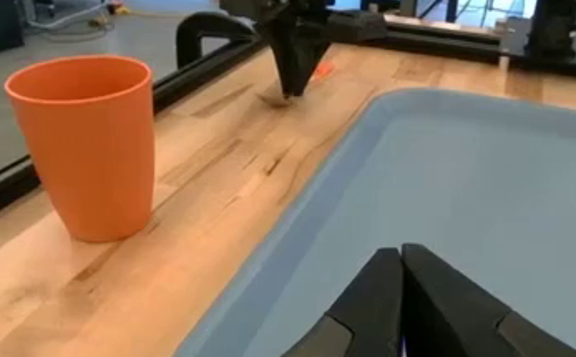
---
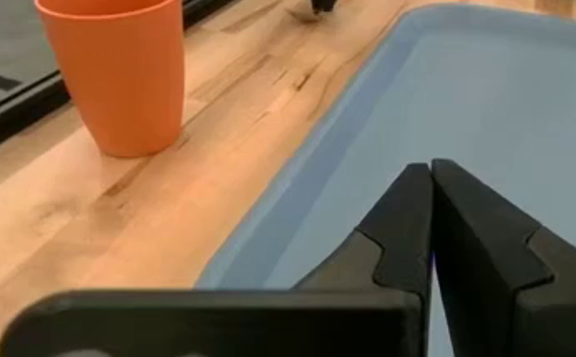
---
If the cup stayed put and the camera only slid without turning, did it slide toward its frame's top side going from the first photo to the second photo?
no

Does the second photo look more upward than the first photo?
no

